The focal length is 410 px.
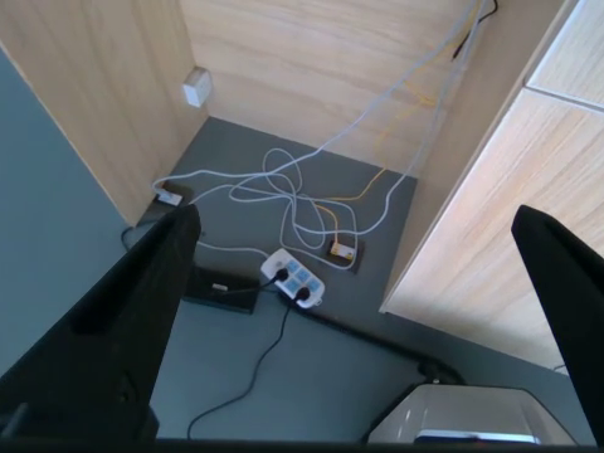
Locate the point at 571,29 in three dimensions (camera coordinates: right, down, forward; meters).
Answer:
(0.248, -0.180, 0.366)

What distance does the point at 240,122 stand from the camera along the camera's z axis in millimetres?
1329

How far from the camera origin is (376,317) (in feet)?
3.553

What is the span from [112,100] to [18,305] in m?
0.559

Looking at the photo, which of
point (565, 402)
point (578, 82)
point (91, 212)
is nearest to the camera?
point (578, 82)

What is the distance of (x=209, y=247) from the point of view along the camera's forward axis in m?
1.143

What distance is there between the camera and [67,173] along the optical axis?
1.236 m

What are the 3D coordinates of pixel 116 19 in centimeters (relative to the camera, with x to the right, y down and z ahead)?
(-37.7, -42.4, 88.4)

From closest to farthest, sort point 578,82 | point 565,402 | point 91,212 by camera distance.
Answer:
1. point 578,82
2. point 565,402
3. point 91,212

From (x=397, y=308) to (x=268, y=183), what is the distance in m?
0.519

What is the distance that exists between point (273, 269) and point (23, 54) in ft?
2.205

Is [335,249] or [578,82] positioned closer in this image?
[578,82]

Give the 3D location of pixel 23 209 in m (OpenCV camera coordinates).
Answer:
(-0.749, -0.046, 1.180)

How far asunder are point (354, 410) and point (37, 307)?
31.92 inches

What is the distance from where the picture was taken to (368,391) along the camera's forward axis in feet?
3.286

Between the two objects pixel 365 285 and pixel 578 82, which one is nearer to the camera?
pixel 578 82

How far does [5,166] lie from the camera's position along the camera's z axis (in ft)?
4.065

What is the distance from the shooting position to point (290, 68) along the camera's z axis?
1099 mm

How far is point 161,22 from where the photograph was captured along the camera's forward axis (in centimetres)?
101.5

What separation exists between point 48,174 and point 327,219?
2.634 ft

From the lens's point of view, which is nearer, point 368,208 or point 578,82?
point 578,82

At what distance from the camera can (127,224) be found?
116.8cm

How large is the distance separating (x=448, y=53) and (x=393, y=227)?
483 mm
